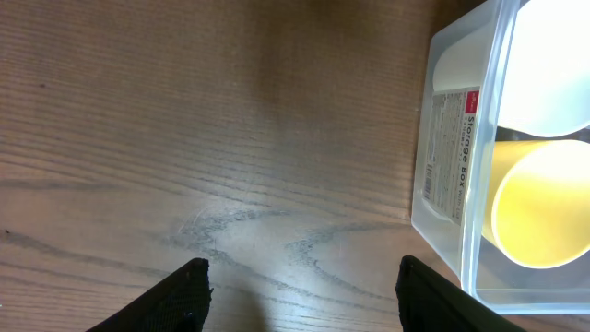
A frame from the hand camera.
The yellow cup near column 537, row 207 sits 19 centimetres from the gripper's fingertips.
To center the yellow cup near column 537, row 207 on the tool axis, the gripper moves 16 centimetres right and 4 centimetres down.
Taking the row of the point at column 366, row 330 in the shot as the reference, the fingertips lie above it.
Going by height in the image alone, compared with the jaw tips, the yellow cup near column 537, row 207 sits higher.
